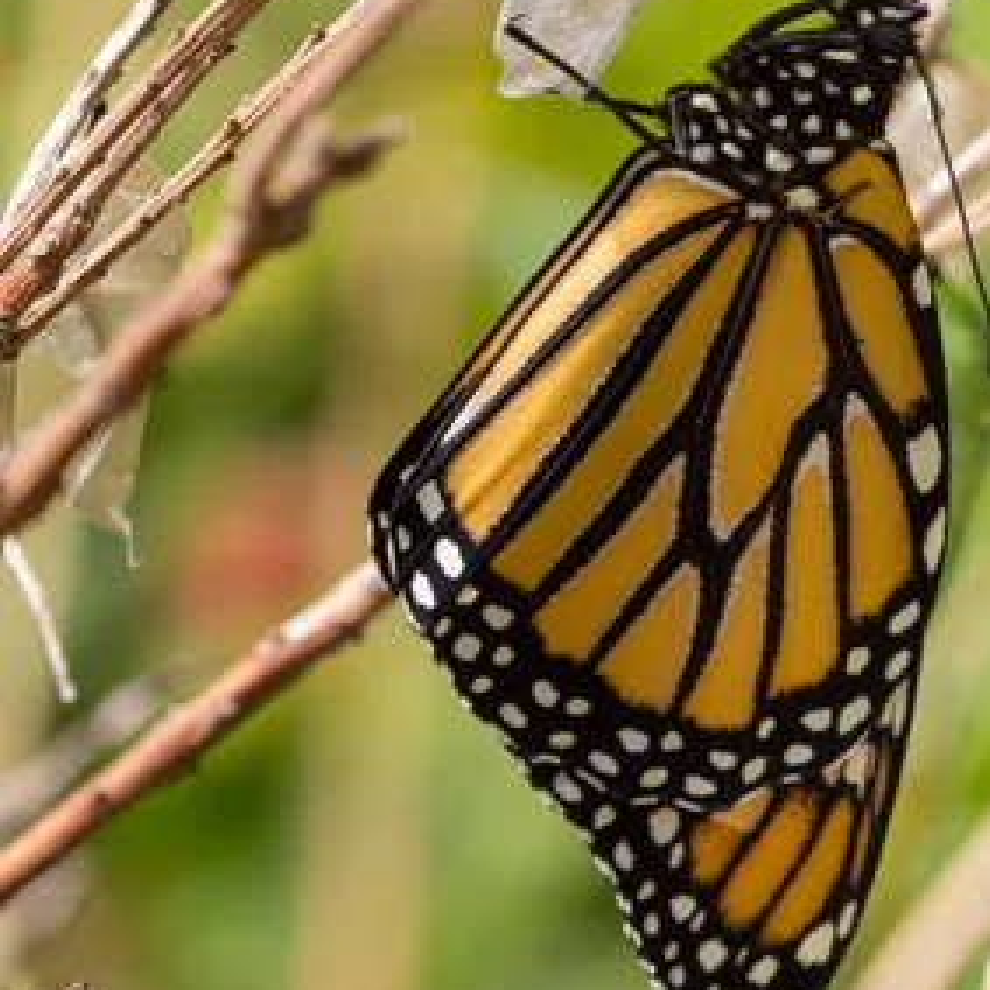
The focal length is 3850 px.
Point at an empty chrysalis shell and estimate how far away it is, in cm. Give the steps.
Pixel: (92, 337)
Edges: (82, 512), (138, 162)
Span in the image = √((138 - 82)² + (512 - 162)²) = 354 px
Real span ≈ 1.8 cm
Depth = focal length × real span / span in the image = 3850 × 1.8 / 354 = 19.6 cm
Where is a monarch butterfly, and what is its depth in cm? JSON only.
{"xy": [708, 501], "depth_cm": 23.2}
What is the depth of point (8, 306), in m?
0.172
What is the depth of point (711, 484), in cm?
23.3
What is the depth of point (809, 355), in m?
0.237
